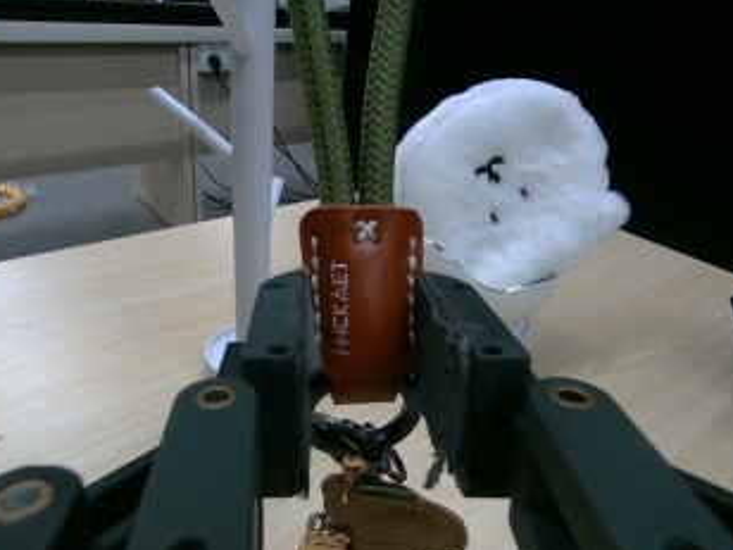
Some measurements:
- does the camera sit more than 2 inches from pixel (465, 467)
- yes
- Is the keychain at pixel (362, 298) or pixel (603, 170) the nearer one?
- the keychain at pixel (362, 298)
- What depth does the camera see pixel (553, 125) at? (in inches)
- 13 inches
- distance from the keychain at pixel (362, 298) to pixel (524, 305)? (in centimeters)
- 24 centimeters
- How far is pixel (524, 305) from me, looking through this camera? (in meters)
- 0.32 meters
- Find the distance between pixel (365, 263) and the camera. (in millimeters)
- 105 millimeters
